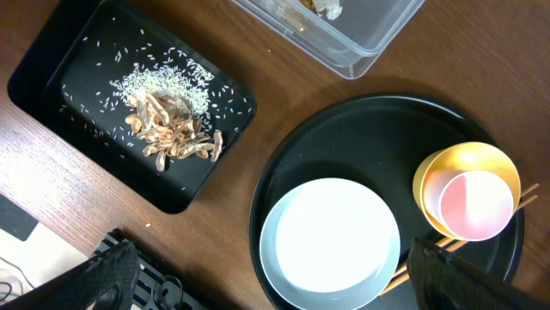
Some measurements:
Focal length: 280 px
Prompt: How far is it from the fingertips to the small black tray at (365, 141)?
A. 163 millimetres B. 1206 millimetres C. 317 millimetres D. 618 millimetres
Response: C

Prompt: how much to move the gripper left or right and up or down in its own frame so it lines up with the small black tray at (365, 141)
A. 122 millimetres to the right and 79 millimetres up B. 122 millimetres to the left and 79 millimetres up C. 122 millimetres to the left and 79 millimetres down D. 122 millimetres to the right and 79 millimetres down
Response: D

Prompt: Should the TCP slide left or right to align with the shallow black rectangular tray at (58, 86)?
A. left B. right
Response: A

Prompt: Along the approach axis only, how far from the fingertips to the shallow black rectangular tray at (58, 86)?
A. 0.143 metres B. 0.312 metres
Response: B

